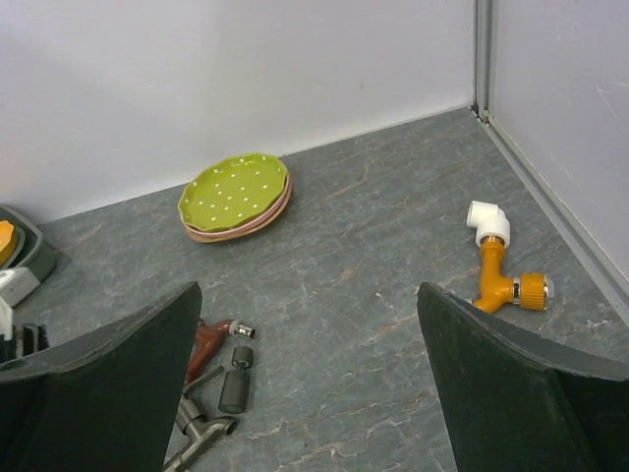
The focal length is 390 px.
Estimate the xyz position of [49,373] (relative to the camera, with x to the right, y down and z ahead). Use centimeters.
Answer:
(-4.7, 2.4, 6.7)

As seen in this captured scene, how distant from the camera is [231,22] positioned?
0.628 m

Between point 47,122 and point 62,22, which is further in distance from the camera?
point 47,122

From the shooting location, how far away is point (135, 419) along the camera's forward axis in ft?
0.311

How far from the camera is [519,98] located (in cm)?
59.2

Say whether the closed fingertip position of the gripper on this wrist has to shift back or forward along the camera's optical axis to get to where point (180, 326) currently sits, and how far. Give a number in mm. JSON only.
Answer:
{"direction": "back", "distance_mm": 22}

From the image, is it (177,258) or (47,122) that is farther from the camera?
(47,122)

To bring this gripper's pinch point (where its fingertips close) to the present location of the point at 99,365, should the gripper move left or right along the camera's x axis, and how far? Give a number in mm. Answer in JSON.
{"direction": "left", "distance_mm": 42}

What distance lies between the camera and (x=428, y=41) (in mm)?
663

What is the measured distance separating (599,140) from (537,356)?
18.23 inches

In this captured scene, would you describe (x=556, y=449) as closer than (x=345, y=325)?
Yes

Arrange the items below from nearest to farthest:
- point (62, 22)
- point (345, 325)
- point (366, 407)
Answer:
1. point (366, 407)
2. point (345, 325)
3. point (62, 22)

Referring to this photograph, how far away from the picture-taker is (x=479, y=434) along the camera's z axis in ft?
0.313

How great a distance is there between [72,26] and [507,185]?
726mm

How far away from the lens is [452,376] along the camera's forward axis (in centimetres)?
11.2

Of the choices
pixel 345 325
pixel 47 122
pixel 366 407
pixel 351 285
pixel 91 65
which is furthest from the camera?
pixel 47 122

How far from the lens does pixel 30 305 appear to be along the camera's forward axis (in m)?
0.667

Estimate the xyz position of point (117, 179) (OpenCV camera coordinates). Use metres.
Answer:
(-0.423, -0.124, 0.827)

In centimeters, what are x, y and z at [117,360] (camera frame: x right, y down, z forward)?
(-4.4, 2.8, 8.7)

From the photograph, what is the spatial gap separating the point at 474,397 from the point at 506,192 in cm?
50.7

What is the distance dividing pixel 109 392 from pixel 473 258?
46.4 centimetres

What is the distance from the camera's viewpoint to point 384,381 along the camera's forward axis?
40.4 cm

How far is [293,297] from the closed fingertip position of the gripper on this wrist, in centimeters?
37.2

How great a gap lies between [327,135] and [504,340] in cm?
72.1

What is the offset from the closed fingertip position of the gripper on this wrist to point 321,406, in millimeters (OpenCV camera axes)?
(12, 158, 254)

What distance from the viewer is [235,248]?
0.618 m

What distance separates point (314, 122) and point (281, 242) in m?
0.288
